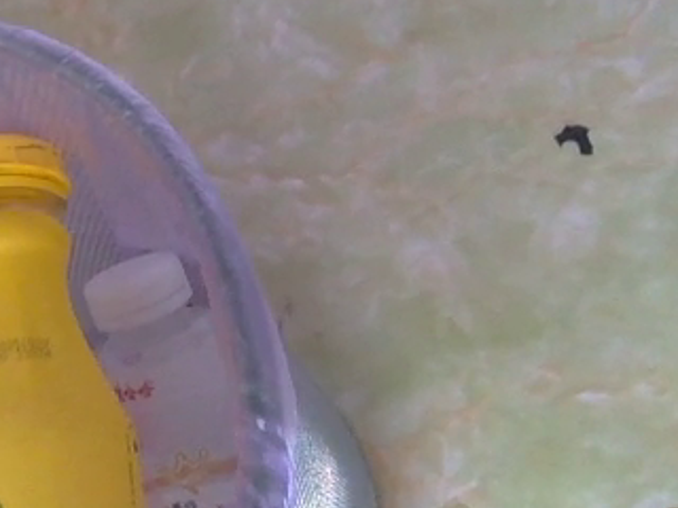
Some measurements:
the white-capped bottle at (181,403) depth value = 12.2 inches
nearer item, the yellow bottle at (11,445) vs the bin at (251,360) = The bin
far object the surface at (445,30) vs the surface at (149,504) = The surface at (445,30)
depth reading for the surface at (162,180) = 7.3 inches
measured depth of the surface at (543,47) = 19.3 inches
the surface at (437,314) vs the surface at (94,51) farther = The surface at (94,51)
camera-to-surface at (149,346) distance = 12.3 inches
